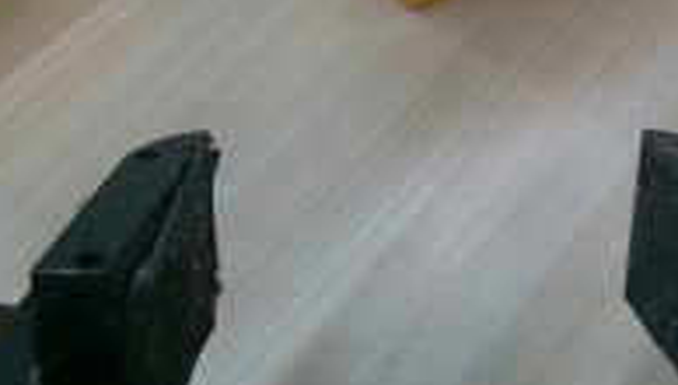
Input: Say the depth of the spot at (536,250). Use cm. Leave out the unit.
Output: 13
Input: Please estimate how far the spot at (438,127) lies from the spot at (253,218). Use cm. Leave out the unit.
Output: 4
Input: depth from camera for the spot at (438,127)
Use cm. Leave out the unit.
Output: 15
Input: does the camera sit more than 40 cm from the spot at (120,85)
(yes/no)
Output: no
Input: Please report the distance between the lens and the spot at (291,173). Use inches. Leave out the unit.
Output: 6
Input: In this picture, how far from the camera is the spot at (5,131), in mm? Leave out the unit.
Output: 163
